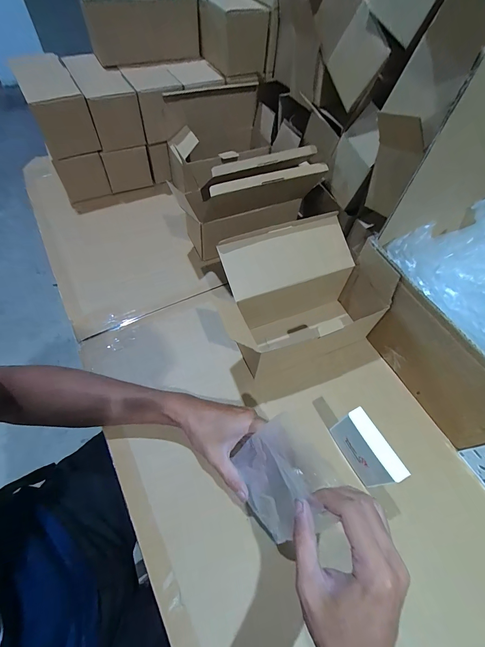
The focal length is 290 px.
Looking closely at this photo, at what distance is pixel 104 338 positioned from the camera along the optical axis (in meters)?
0.483

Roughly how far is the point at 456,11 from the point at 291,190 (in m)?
0.269

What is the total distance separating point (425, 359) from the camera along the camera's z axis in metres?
0.429

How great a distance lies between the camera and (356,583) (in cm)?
21.5

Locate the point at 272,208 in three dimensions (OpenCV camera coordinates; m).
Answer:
(0.057, -0.220, 0.558)

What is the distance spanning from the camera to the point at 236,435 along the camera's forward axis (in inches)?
13.71

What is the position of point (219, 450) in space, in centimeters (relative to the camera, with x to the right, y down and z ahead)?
(-2.7, 15.1, 34.6)

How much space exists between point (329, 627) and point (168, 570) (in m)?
0.200

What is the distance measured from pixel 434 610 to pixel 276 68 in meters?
0.973

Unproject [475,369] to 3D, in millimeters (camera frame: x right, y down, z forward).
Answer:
(287, 56, 359)

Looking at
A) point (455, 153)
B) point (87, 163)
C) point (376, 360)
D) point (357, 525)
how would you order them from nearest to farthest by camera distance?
1. point (357, 525)
2. point (455, 153)
3. point (376, 360)
4. point (87, 163)

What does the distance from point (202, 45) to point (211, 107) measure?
206 millimetres

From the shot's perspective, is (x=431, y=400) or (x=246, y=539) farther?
(x=431, y=400)

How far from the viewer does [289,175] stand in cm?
46.9

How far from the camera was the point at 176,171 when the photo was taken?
2.035 feet

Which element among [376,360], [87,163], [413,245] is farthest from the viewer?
[87,163]

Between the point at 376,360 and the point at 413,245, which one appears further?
the point at 376,360

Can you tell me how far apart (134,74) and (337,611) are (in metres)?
0.873

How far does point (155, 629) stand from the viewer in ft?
1.222

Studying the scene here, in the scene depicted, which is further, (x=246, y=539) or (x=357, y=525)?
(x=246, y=539)

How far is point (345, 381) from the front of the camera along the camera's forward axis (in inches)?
18.60

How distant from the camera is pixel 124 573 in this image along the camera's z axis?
408 mm

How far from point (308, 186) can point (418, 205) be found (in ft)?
0.604
